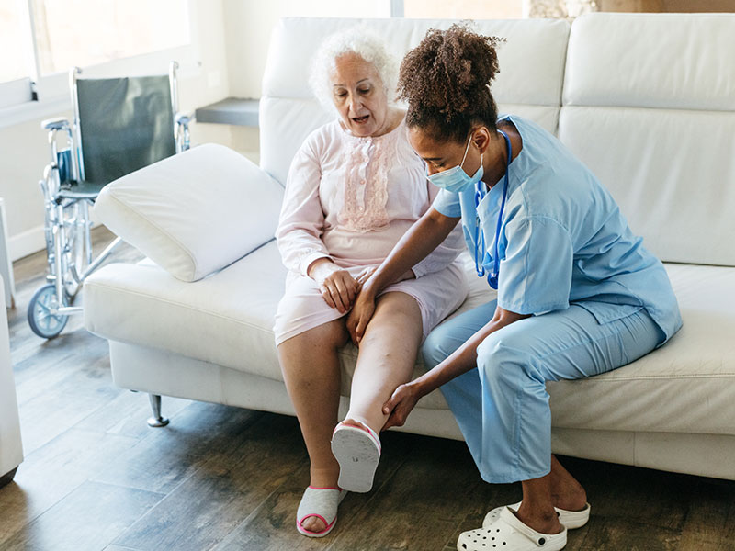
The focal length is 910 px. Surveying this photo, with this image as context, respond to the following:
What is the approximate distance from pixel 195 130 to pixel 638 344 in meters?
3.22

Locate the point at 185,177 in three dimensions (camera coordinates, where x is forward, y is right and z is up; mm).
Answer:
(2424, -487, 261)

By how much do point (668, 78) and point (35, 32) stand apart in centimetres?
260

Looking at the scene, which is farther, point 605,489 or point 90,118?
point 90,118

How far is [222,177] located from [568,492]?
125 cm

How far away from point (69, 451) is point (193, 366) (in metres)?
0.40

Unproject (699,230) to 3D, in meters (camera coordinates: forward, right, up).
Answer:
(2.30, 0.84, 0.11)

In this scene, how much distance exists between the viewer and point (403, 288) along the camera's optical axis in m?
2.06

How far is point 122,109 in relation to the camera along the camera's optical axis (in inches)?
131

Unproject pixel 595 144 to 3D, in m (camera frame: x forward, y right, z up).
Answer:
(2.37, 0.59, 0.34)

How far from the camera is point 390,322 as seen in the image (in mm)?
1956

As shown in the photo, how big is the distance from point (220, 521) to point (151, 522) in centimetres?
15

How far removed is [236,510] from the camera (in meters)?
2.04

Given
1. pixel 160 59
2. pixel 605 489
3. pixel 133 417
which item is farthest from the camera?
pixel 160 59

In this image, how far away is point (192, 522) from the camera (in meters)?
1.99

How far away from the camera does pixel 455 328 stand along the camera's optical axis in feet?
6.42

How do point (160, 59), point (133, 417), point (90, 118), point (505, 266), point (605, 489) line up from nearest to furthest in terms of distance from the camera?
point (505, 266)
point (605, 489)
point (133, 417)
point (90, 118)
point (160, 59)

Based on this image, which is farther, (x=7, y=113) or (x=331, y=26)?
(x=7, y=113)

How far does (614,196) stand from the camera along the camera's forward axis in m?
2.36

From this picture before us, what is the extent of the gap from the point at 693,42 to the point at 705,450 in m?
1.06

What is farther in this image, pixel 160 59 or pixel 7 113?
pixel 160 59

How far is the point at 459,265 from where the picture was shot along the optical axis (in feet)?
7.39

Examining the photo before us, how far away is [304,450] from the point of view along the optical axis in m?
2.28
